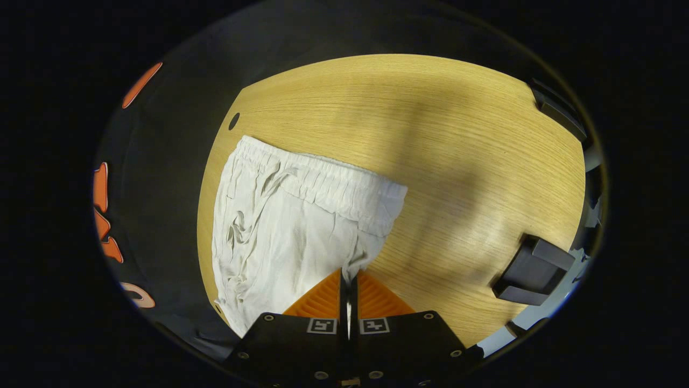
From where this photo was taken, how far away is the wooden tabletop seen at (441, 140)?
approx. 121 millimetres
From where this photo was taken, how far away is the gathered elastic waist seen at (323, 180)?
approx. 168 millimetres
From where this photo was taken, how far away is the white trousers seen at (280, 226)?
approx. 188 millimetres
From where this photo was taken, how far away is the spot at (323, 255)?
approx. 156 millimetres
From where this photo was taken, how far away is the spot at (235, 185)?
approx. 259 millimetres
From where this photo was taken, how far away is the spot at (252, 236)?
approx. 218 millimetres
